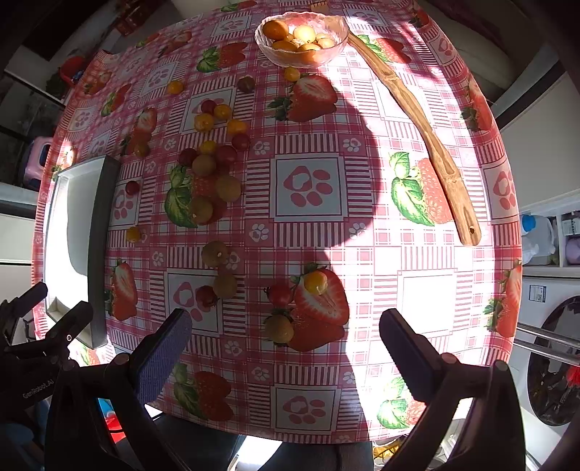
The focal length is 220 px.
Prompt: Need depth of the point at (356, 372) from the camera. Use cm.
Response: 19.9 cm

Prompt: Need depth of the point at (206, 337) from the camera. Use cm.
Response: 22.3 cm

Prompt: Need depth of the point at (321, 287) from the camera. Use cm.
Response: 19.4 cm

